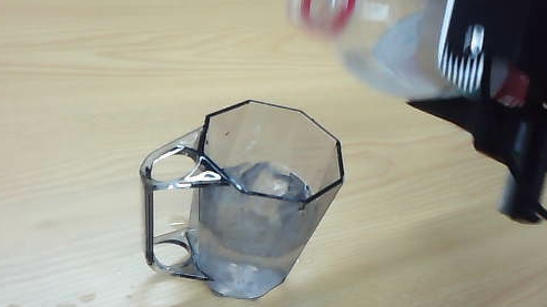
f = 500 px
1. Looking from the camera, on which side of the mug would you find the bottle @ (x=370, y=14), right or left?
right
2. In a horizontally flipped copy of this photo, which side of the mug would the bottle @ (x=370, y=14) be on: right or left?
left
